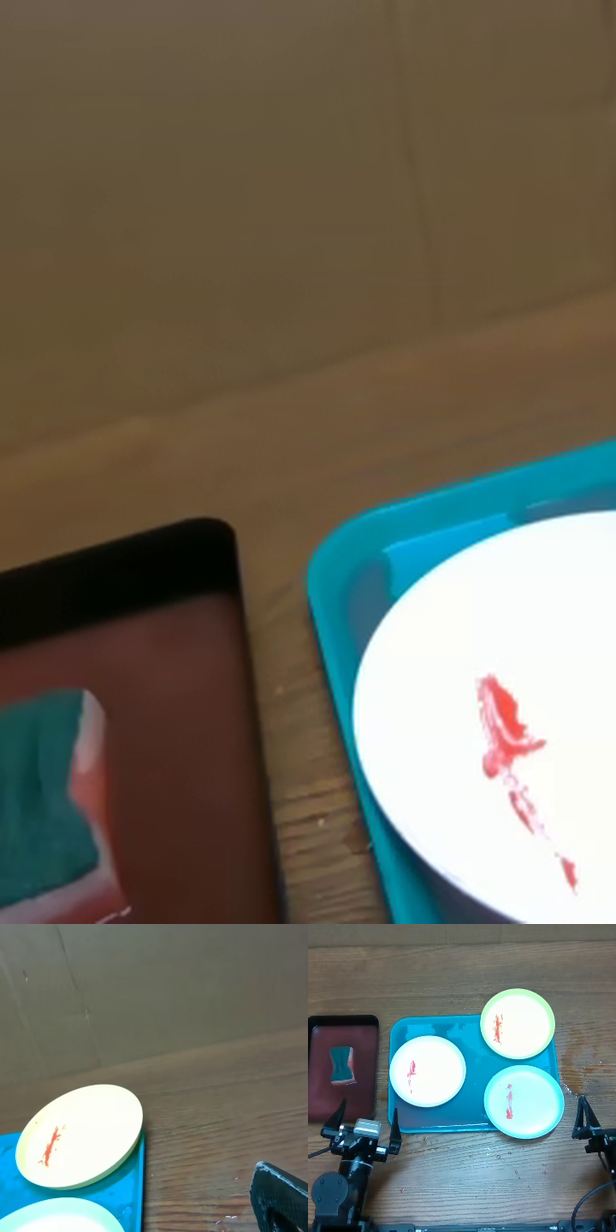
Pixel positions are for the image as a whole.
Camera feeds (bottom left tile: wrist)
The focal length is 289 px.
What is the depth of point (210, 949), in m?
0.523
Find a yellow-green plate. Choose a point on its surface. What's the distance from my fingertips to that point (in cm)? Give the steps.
Where the fingertips would meet: pixel (111, 1176), depth ≈ 9.5 cm
Yellow-green plate: pixel (83, 1134), depth ≈ 42.5 cm
Ahead = object depth − fingertip depth = 42.5 − 9.5 = 33.0 cm
Right of the fingertips ≈ -4.1 cm
Down from the fingertips ≈ 5.8 cm
Straight-line distance = √(ahead² + right² + down²) = √(33.0² + (-4.1)² + 5.8²) = 33.8 cm
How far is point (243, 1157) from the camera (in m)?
0.317
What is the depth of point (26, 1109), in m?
0.577
